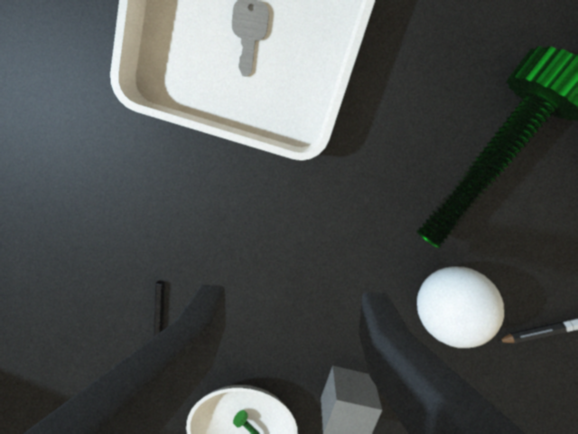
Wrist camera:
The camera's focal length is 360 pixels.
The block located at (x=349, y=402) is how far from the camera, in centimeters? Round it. 29 cm, roughly.
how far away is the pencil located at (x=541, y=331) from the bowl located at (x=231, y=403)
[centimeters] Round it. approx 27 cm
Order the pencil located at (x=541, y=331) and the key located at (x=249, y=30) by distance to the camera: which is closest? The key sits closer.
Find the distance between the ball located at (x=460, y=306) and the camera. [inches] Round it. Looks like 9 in.
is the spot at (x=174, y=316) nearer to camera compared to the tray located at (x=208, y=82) no
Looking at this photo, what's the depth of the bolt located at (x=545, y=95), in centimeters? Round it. The bolt located at (x=545, y=95) sits about 21 cm away.
